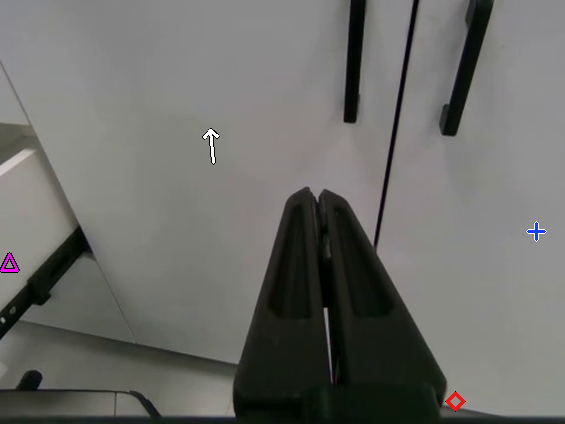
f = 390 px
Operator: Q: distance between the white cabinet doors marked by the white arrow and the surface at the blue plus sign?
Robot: Approximately 319 millimeters.
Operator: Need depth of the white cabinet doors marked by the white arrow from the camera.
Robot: Approximately 362 millimeters.
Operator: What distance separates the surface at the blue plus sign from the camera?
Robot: Approximately 353 millimeters.
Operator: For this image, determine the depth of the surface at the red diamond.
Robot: Approximately 573 millimeters.
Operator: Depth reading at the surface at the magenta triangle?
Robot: Approximately 458 millimeters.
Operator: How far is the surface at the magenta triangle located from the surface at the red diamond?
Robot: Approximately 635 millimeters.
